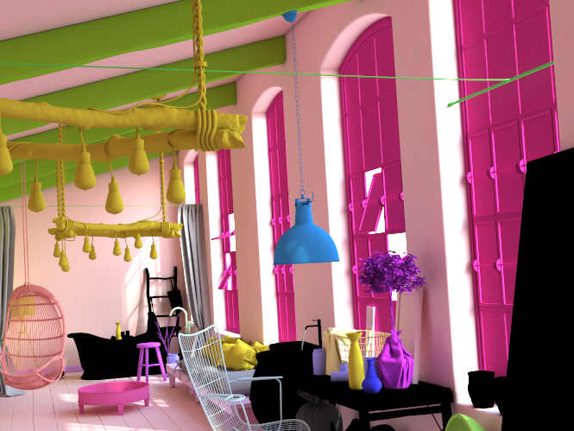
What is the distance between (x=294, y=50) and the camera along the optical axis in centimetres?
791

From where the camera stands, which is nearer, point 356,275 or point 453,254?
point 453,254

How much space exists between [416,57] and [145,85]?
3175 millimetres

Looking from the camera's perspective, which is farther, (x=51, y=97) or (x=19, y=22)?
(x=51, y=97)

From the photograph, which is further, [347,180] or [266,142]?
[266,142]

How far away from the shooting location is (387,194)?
650 cm

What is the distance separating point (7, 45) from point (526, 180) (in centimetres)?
358

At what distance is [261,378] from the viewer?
614cm

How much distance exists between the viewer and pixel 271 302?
30.8 feet

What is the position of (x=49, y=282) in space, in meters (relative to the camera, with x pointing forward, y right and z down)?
(13.15, -4.14, 1.17)

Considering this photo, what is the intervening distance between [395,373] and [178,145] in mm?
2336

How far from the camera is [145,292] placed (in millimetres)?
13679

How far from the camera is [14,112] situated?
3.26 meters

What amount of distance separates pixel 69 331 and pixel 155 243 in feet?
7.11

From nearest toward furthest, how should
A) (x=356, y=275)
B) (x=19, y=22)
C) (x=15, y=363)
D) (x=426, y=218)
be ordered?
(x=19, y=22), (x=426, y=218), (x=356, y=275), (x=15, y=363)

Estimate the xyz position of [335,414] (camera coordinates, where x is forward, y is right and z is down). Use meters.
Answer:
(6.43, 0.40, 1.66)

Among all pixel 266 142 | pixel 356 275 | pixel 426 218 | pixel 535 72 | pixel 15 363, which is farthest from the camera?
pixel 15 363

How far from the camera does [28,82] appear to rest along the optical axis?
6.69 meters

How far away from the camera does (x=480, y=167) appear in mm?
5196

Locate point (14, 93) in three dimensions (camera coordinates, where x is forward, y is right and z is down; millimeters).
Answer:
(6915, -2501, -1117)

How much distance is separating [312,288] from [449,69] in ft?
9.88

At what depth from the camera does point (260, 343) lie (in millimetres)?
9441

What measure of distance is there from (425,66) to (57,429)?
18.8 feet
